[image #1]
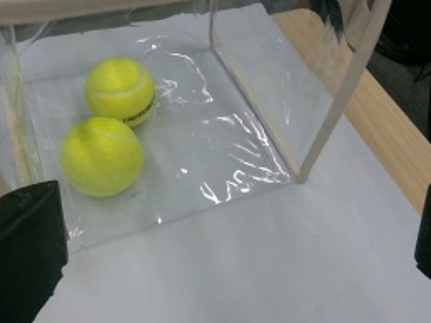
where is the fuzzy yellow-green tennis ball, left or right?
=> left
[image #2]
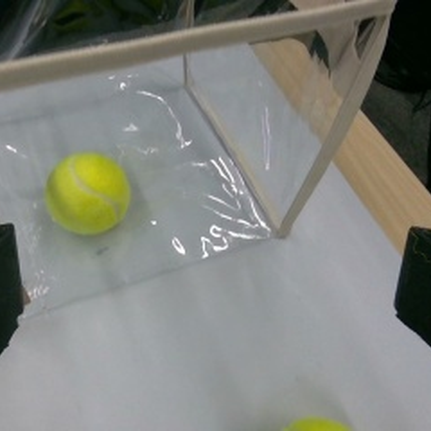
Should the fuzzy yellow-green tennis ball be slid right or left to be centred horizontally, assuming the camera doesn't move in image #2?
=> right
